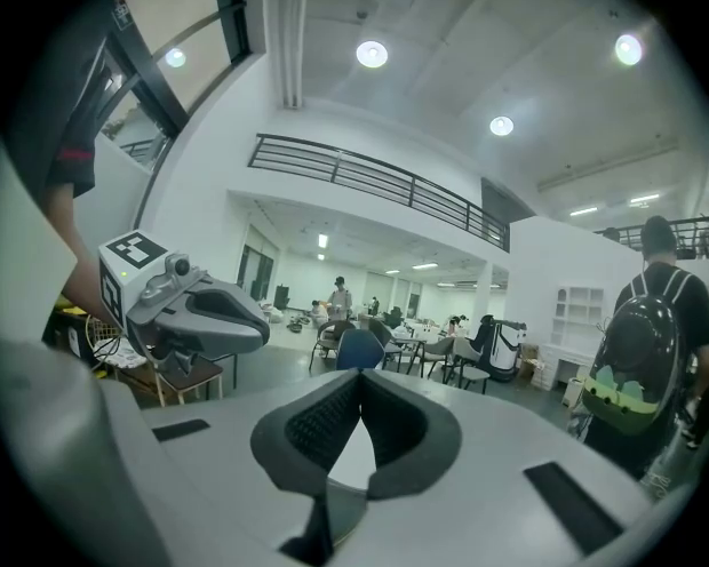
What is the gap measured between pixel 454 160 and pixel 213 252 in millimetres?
6256

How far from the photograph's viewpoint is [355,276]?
745.5 cm

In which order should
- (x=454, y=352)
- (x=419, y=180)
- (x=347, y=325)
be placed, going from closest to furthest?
(x=454, y=352)
(x=347, y=325)
(x=419, y=180)

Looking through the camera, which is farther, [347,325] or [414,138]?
[414,138]

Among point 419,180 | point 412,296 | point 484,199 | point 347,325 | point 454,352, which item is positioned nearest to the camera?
point 454,352

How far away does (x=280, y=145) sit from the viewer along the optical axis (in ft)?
9.291

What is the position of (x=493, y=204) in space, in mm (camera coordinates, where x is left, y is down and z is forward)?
(-5499, -3191, 5381)

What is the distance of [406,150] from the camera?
3521mm

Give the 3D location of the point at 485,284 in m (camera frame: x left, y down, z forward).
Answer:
(-3.239, 0.007, 3.655)

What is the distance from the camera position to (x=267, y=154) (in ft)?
9.284

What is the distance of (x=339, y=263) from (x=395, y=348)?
5326 mm

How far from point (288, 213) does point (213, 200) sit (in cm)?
183.0

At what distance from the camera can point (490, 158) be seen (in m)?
3.741

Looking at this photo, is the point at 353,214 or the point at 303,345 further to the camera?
the point at 303,345

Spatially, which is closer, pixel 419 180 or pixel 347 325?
pixel 347 325

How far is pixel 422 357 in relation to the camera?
7.380ft

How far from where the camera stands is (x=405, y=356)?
3.587 metres

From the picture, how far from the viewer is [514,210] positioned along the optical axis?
17.647ft

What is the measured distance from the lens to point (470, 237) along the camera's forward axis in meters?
3.532

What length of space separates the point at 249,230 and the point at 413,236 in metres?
4.281

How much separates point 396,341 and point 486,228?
3948 mm

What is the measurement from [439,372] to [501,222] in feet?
15.085

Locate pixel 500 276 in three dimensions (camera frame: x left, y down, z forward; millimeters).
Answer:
(-5288, -285, 5137)
